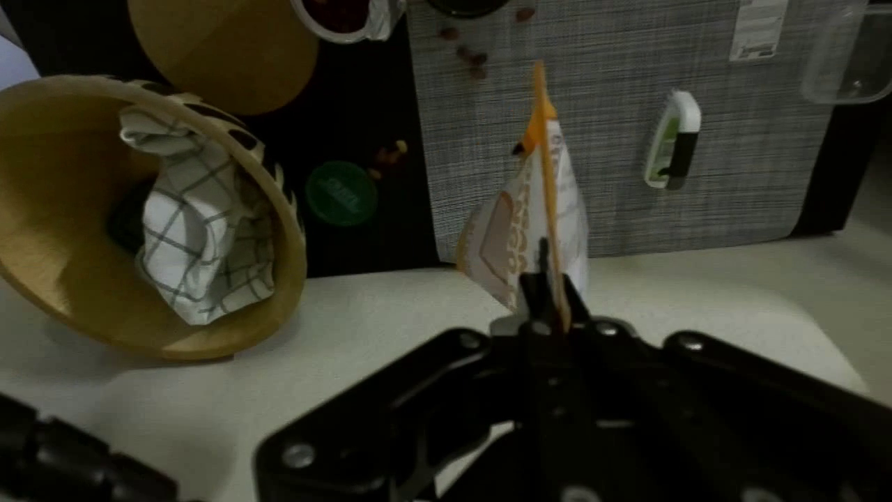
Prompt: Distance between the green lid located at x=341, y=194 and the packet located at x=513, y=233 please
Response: 46.6 centimeters.

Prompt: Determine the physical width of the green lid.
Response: 8.8 centimeters.

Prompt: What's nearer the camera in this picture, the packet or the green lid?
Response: The packet.

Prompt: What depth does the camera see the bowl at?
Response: 53.6 centimeters.

